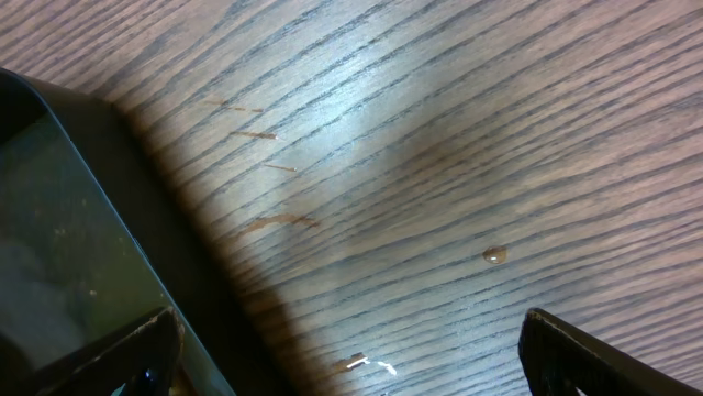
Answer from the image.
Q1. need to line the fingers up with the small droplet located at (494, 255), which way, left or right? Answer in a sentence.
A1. With the gripper as reference, the small droplet located at (494, 255) sits to the right.

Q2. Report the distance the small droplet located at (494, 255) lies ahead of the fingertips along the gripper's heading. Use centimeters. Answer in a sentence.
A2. The fingertips would draw level with the small droplet located at (494, 255) after a forward move of 5.9cm.

